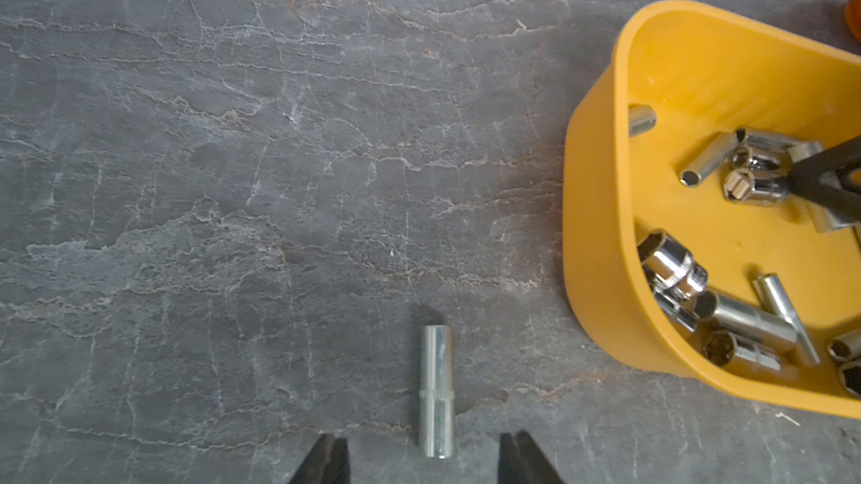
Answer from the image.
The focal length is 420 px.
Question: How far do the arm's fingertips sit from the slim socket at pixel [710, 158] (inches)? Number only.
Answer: 9.3

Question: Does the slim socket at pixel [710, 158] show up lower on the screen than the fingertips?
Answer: no

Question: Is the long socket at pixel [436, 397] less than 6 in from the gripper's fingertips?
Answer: yes

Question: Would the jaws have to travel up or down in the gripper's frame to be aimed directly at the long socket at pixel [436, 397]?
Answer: down

